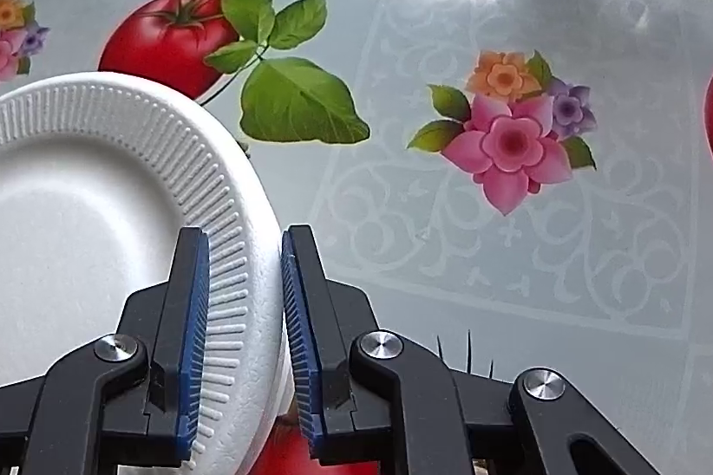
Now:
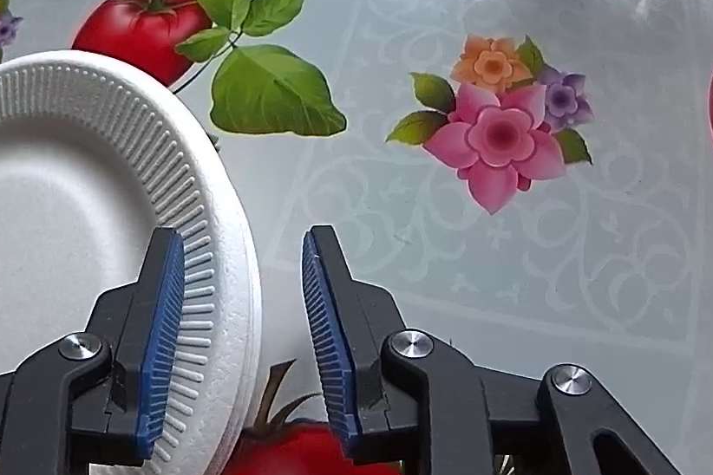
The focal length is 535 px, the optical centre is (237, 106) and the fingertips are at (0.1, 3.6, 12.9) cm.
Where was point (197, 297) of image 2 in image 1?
[229, 301]
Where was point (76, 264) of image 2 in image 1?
[99, 275]
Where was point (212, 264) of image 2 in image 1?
[246, 269]
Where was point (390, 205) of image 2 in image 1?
[410, 207]
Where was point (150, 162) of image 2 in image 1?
[180, 173]
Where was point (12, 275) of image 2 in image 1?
[31, 285]
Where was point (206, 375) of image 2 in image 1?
[237, 378]
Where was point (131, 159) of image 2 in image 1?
[161, 172]
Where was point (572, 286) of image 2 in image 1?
[578, 279]
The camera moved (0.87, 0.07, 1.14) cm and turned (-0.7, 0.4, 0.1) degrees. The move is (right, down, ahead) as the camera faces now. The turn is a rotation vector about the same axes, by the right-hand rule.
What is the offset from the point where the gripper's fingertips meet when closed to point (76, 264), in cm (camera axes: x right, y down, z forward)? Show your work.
Same point in image 1: (99, 275)
Lens distortion: too large to triangulate
Depth ≈ 14.7 cm
Right of the camera ≈ -4.7 cm
Down from the camera ≈ 4.6 cm
From the fingertips = (right, down, depth) − fingertips = (-4.7, 4.6, 14.7) − (0.1, 3.6, 12.9) = (-4.8, 1.0, 1.8) cm
Is that point where the fingertips would close? maybe
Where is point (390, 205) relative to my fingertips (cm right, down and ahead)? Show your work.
Same point in image 1: (410, 207)
Lens distortion: too large to triangulate
Depth ≈ 14.1 cm
Right of the camera ≈ 4.2 cm
Down from the camera ≈ 2.7 cm
From the fingertips = (right, down, depth) − fingertips = (4.2, 2.7, 14.1) − (0.1, 3.6, 12.9) = (4.1, -0.9, 1.2) cm
Is that point where the fingertips would close? maybe
